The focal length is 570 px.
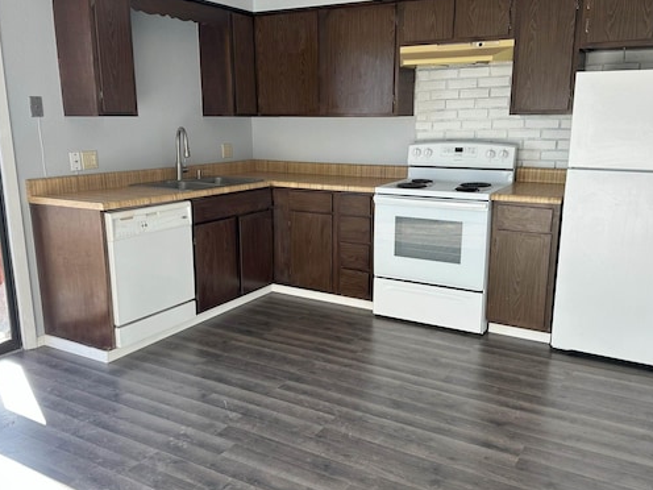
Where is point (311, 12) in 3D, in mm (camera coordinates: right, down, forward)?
(-116, -1780, 4413)

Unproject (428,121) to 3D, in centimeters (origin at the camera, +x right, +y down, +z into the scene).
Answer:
(78, -93, 436)

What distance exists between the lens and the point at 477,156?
4076 millimetres

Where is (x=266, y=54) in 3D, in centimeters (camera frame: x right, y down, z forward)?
(-48, -154, 465)

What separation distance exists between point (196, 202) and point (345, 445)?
1951mm

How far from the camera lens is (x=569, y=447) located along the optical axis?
2467 millimetres

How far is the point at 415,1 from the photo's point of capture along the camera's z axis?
397 centimetres

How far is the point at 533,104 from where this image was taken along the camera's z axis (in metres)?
3.65

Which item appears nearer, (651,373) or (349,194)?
(651,373)

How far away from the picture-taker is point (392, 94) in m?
4.19

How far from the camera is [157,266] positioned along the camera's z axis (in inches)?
139

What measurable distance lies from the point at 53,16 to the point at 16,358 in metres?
2.05

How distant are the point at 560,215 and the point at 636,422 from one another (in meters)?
1.25

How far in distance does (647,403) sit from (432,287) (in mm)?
1423

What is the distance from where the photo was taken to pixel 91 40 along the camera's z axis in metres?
3.35

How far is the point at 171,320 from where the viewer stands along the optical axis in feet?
12.2

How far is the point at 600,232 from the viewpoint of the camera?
126 inches

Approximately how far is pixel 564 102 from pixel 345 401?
2.28m

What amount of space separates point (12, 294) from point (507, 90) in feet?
11.5

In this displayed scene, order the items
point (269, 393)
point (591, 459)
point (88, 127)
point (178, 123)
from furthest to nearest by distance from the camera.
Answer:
1. point (178, 123)
2. point (88, 127)
3. point (269, 393)
4. point (591, 459)

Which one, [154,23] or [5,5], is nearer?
[5,5]

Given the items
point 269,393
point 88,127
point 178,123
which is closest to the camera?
point 269,393

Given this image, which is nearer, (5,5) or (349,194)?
(5,5)
